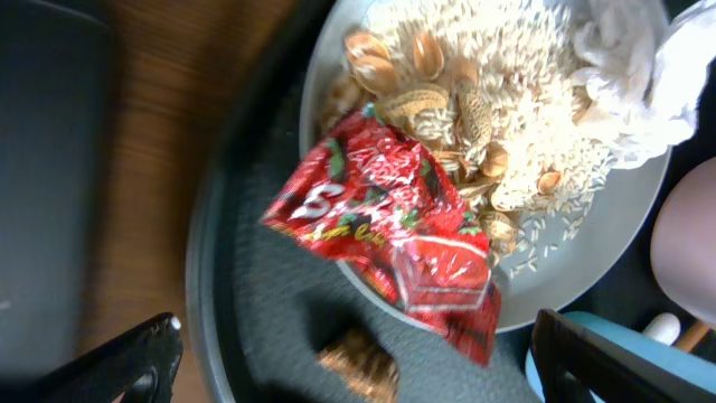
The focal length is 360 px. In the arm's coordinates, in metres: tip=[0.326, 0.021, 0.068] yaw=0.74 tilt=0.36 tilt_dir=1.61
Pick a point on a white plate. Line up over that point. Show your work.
White plate: pixel (577, 263)
Spot straight below the gripper: (316, 244)
Error right in the image ≈ 0.139 m
Error up in the image ≈ -0.016 m
Image right, in the arm's axes = (cos(yaw), sin(yaw)) = (cos(0.74), sin(0.74)) = (0.738, 0.674)
Image up, in the arm's axes = (-sin(yaw), cos(yaw)) = (-0.674, 0.738)
Move = error right · image right + error up · image up = 0.139 · (0.738, 0.674) + (-0.016) · (-0.674, 0.738) = (0.113, 0.082) m
Target = tip + move = (0.326, 0.021) + (0.113, 0.082) = (0.439, 0.103) m
Distance to move = √(0.113² + 0.082²) = 0.140 m
Lined up already (within 0.02 m)? 0.140 ≥ 0.02, so no
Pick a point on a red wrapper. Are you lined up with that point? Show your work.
Red wrapper: pixel (369, 207)
Spot straight below the gripper: (316, 244)
Error right in the image ≈ 0.015 m
Error up in the image ≈ 0.024 m
Image right, in the arm's axes = (cos(yaw), sin(yaw)) = (cos(0.74), sin(0.74)) = (0.738, 0.674)
Image up, in the arm's axes = (-sin(yaw), cos(yaw)) = (-0.674, 0.738)
Move = error right · image right + error up · image up = 0.015 · (0.738, 0.674) + 0.024 · (-0.674, 0.738) = (-0.005, 0.028) m
Target = tip + move = (0.326, 0.021) + (-0.005, 0.028) = (0.321, 0.049) m
Distance to move = √((-0.005)² + 0.028²) = 0.028 m
Lined up (within 0.02 m)? 0.028 ≥ 0.02, so no
